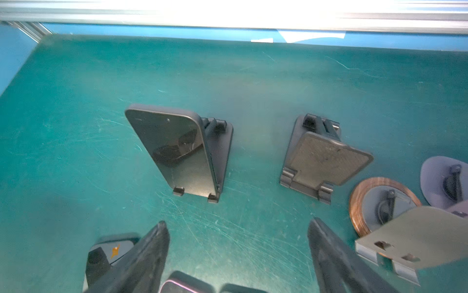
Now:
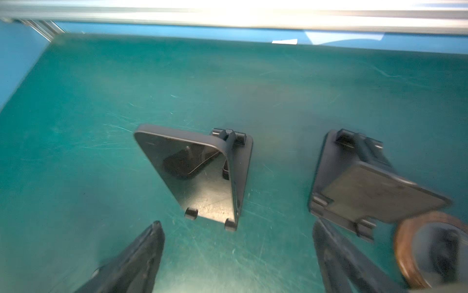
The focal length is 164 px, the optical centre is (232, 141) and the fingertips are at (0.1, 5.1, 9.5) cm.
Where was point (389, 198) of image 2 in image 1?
[334, 161]
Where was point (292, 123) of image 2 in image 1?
[267, 111]
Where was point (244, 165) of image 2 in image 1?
[225, 149]
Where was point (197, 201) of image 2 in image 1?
[184, 180]
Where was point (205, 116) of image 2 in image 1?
[190, 108]
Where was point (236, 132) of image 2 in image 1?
[217, 120]
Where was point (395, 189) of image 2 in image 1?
[335, 152]
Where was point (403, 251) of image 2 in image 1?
[354, 210]
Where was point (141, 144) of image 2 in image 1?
[130, 121]
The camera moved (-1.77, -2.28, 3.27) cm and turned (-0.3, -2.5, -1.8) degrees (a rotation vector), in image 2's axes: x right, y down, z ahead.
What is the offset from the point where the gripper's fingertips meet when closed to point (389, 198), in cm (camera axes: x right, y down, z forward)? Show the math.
Match in image 1: (334, 161)
Lens distortion: small
Without the rotation = (334, 161) rotated by (0.3, 2.5, 1.8) degrees = (343, 164)
Shift in x = 343 - 389 = -46 px
Pixels from centre = 343 - 232 = 111 px
Depth = (focal length * move right - pixels from centre * move ahead) / shift = (164 * (-1.77) - 111 * 3.27) / (-46) = (-290.28 - 362.97) / (-46) = -653.25 / (-46) = 14.2 cm
Right of the camera ~ 13.6 cm
Down from the camera ~ 4.6 cm
Offset = (right, down, depth) - fingertips = (13.6, 4.6, 14.2) - (0.1, 5.1, 9.5) = (13.5, -0.5, 4.7) cm
Between the fingers? no
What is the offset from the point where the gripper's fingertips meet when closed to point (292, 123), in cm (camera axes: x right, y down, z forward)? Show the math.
Match in image 1: (267, 111)
Lens distortion: small
Without the rotation = (267, 111) rotated by (0.3, 2.5, 1.8) degrees = (276, 111)
Shift in x = 276 - 292 = -16 px
Pixels from centre = 276 - 232 = 44 px
Depth = (focal length * move right - pixels from centre * move ahead) / shift = (164 * (-1.77) - 44 * 3.27) / (-16) = (-290.28 - 143.88) / (-16) = -434.16 / (-16) = 27.1 cm
Right of the camera = (x - centre x) * depth / focal length = (292 - 232) * 27.1 / 164 = 9.9 cm
Down from the camera = (y - centre y) * depth / focal length = (123 - 141) * 27.1 / 164 = -3.0 cm
Offset = (right, down, depth) - fingertips = (9.9, -3.0, 27.1) - (0.1, 5.1, 9.5) = (9.8, -8.1, 17.6) cm
Between the fingers? no
